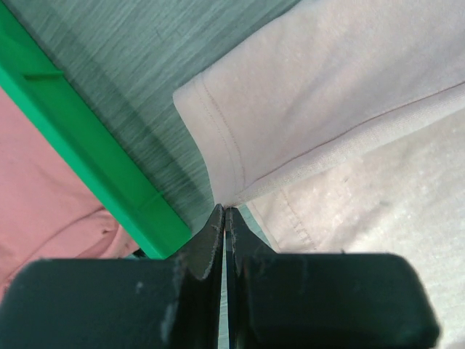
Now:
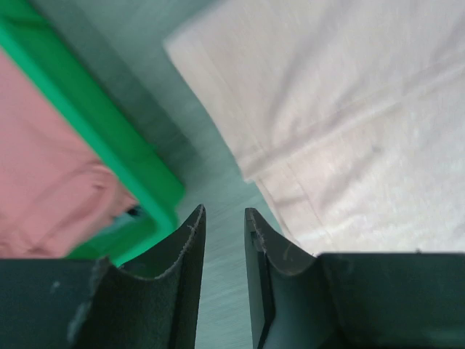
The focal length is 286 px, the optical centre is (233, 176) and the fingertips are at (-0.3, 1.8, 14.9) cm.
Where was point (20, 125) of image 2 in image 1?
[35, 170]
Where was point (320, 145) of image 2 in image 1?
[327, 196]
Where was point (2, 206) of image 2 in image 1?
[12, 245]
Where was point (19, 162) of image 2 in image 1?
[32, 205]
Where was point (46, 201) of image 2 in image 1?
[56, 242]
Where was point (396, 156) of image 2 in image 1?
[404, 211]
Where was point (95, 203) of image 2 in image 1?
[103, 247]
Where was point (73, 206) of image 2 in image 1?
[82, 248]
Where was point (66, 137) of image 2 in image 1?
[77, 182]
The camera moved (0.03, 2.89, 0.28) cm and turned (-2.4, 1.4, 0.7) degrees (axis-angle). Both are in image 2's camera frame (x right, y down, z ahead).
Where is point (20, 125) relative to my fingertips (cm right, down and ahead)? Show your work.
Match in image 1: (35, 170)
Lens distortion: small
Corrected for the turn = (35, 170) rotated by (2.4, -1.4, -0.7) degrees = (24, 160)
Shift in y = 160 - 125 = 35 px
Pixels from centre = 160 - 176 = -16 px
Depth = (focal length * move down - pixels from centre * move ahead) / shift = (286 * 2.89 - (-16) * 0.28) / 35 = (826.54 - (-4.48)) / 35 = 831.02 / 35 = 23.7 cm
Right of the camera: about -17.9 cm
Down from the camera: about -4.3 cm
Offset = (right, down, depth) - fingertips = (-17.9, -4.3, 23.7) - (-0.3, 1.8, 14.9) = (-17.6, -6.1, 8.8) cm
Between the fingers? no
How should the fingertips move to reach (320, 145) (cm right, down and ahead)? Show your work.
Match in image 1: (327, 196)
Lens distortion: small
Corrected for the turn = (327, 196) rotated by (2.4, -1.4, -0.7) degrees = (319, 183)
Shift in y = 183 - 145 = 38 px
Pixels from centre = 183 - 176 = 7 px
Depth = (focal length * move down - pixels from centre * move ahead) / shift = (286 * 2.89 - 7 * 0.28) / 38 = (826.54 - 1.96) / 38 = 824.58 / 38 = 21.7 cm
Right of the camera = (x - centre x) * depth / focal length = (320 - 233) * 21.7 / 286 = 6.6 cm
Down from the camera = (y - centre y) * depth / focal length = (145 - 176) * 21.7 / 286 = -2.4 cm
Offset = (right, down, depth) - fingertips = (6.6, -2.4, 21.7) - (-0.3, 1.8, 14.9) = (6.9, -4.2, 6.8) cm
Between the fingers? no
